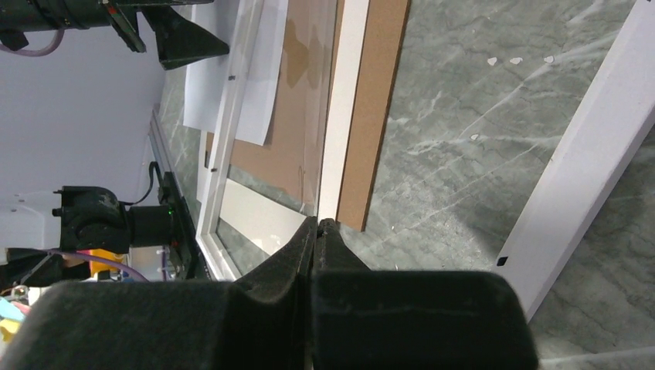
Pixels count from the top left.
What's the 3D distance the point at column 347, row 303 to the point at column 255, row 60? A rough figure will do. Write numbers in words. thirty-four centimetres
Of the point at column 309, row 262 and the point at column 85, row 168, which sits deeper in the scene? the point at column 85, row 168
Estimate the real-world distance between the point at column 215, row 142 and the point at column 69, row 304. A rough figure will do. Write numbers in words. thirty-eight centimetres
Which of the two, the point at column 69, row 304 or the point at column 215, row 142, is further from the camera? the point at column 215, row 142
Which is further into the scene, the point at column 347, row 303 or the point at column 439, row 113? the point at column 439, row 113
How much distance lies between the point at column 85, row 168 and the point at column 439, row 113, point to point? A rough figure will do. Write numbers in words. seventy-eight centimetres
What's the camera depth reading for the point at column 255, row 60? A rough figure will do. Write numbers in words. thirty-four centimetres
